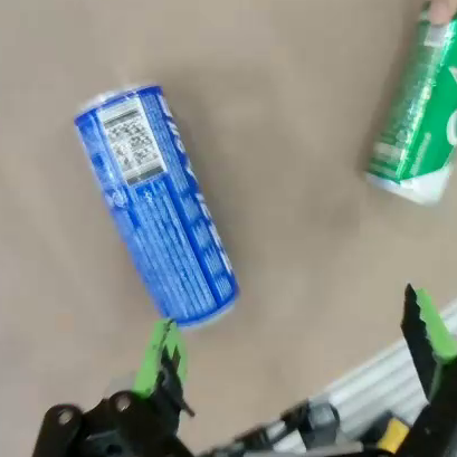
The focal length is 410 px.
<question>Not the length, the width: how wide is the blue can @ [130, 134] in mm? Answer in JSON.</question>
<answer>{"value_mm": 48}</answer>
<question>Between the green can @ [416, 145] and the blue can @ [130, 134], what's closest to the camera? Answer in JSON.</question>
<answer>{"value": "blue can"}</answer>
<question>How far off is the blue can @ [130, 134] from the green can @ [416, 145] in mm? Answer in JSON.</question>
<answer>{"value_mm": 158}</answer>
